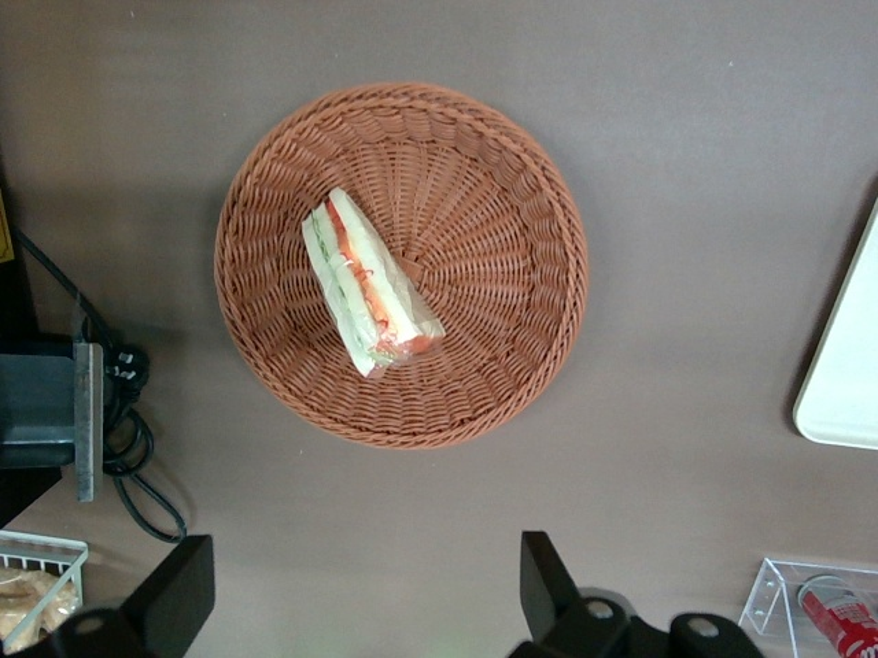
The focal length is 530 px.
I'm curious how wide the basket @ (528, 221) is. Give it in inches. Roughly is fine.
About 12 inches, judging by the image.
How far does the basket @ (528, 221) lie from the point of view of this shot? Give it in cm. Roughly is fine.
Estimated at 44 centimeters.
